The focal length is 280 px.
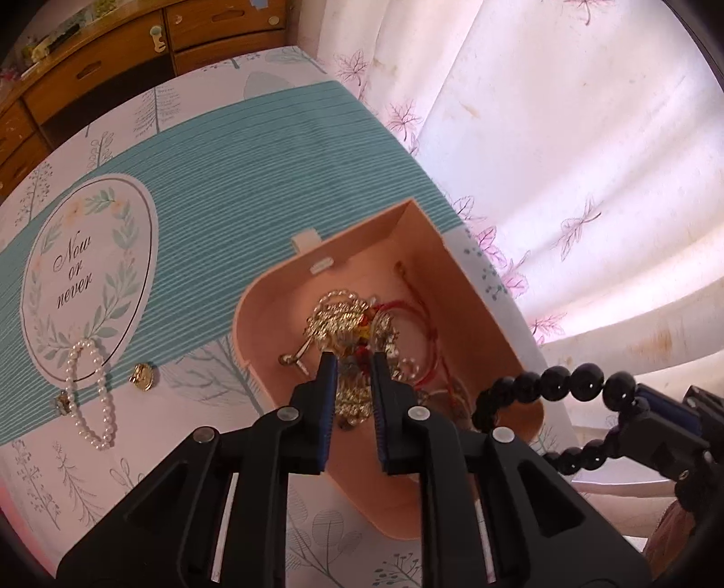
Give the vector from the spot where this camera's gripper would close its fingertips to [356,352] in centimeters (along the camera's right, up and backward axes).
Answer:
(0.1, -0.4, -2.6)

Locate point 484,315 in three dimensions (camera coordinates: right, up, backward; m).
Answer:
(0.080, -0.019, -0.157)

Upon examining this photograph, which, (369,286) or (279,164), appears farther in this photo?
(279,164)

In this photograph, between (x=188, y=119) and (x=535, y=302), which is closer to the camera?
(x=188, y=119)

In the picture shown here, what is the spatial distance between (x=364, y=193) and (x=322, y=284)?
0.288ft

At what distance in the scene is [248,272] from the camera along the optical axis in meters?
0.18

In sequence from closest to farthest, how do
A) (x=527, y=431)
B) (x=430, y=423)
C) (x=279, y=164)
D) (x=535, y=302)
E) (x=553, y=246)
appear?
(x=430, y=423) → (x=527, y=431) → (x=279, y=164) → (x=553, y=246) → (x=535, y=302)

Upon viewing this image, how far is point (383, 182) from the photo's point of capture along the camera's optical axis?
0.23m

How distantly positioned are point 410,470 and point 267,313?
0.424 feet

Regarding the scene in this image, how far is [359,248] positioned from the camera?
0.19 m

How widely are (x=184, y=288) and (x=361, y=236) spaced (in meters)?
0.13

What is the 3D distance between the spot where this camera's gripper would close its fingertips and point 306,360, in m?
0.05

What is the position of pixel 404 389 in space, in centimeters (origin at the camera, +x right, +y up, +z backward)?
(1.7, -3.5, -8.8)

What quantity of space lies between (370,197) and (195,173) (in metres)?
0.15

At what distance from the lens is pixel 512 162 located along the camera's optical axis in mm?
262

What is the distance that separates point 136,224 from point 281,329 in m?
0.16

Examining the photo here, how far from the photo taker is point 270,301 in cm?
16.3

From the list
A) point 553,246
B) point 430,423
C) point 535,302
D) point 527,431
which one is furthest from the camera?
point 535,302

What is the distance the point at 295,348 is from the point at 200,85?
1.100 feet

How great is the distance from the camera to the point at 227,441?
67 mm

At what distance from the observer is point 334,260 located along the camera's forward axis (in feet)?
0.58

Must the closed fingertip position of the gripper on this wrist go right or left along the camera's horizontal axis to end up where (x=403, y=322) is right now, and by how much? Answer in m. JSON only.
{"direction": "right", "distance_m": 0.034}

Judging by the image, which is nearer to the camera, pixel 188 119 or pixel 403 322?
pixel 403 322

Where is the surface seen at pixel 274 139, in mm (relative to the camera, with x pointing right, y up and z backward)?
(-74, 133, -225)

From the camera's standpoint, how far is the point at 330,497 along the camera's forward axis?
0.468 ft

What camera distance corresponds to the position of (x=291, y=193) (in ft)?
0.68

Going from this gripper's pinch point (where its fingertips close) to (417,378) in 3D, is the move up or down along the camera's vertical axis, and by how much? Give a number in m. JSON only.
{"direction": "down", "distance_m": 0.030}
